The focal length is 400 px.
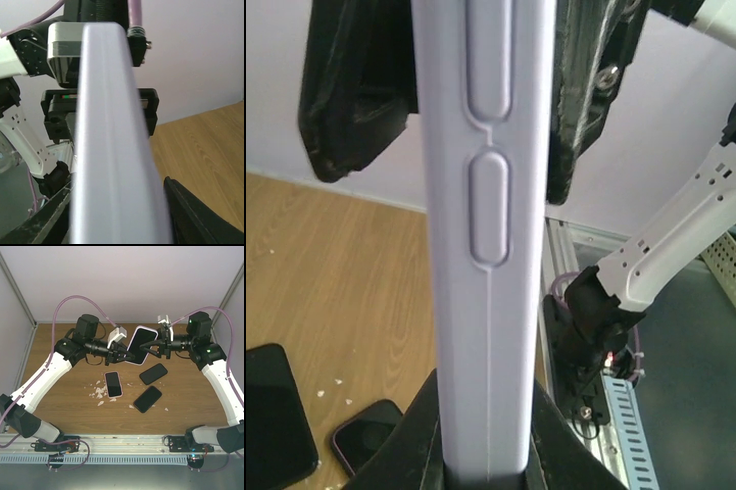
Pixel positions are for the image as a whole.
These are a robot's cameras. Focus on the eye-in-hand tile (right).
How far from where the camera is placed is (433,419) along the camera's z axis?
75 millimetres

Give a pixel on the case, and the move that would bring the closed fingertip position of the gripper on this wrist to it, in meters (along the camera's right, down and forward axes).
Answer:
(483, 255), offset (0.001, -0.034, -0.052)

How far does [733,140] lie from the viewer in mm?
378

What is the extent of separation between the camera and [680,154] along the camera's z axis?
2.318ft

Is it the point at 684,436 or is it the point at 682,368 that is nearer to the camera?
the point at 684,436

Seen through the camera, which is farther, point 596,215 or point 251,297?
point 596,215

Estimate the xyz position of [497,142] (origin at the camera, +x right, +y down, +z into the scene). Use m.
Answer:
(0.001, -0.010, 0.038)

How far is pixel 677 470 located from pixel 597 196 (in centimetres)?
46.3

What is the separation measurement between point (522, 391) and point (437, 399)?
3.5 cm

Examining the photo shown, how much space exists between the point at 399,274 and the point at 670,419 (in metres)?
0.429

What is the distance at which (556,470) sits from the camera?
0.062m

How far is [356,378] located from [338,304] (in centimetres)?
10.8

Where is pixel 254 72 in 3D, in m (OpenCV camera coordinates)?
(-0.357, -0.260, 0.592)

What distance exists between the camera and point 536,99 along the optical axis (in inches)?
1.47

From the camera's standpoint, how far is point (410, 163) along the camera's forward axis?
695mm

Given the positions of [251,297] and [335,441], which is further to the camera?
[251,297]

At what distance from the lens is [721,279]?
2.587 feet

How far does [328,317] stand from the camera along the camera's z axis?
0.497 meters
